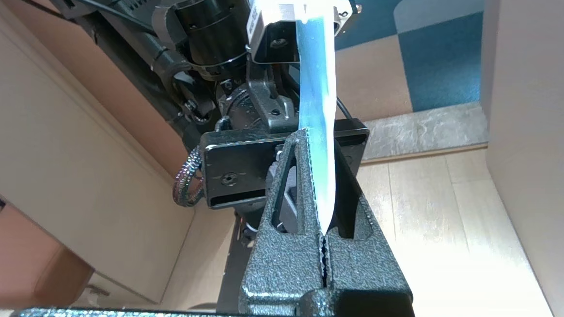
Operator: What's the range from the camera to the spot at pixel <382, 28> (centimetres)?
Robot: 187.3 centimetres
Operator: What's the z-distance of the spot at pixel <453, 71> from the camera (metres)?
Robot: 1.379 metres
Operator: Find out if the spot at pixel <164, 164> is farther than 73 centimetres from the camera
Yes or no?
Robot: Yes
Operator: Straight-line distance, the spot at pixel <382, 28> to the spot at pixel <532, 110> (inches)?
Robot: 56.2 inches
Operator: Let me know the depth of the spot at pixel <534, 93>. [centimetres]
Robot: 60.1 centimetres
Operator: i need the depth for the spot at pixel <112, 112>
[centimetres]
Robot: 106.3 centimetres
